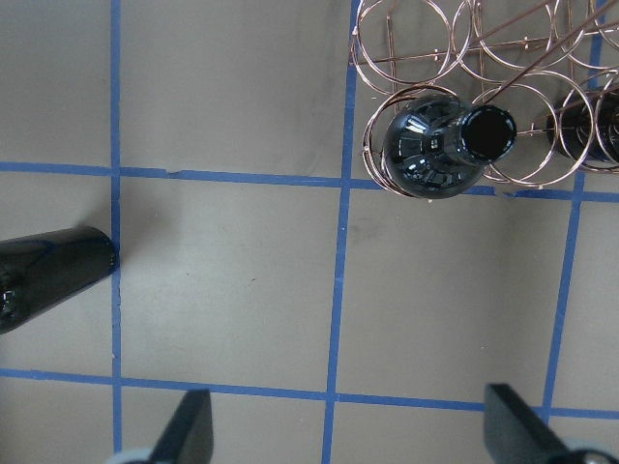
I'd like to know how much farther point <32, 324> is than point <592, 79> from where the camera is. Close to 66 mm.
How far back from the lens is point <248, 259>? It's about 481 mm away.
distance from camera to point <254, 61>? I'd say 451 mm.
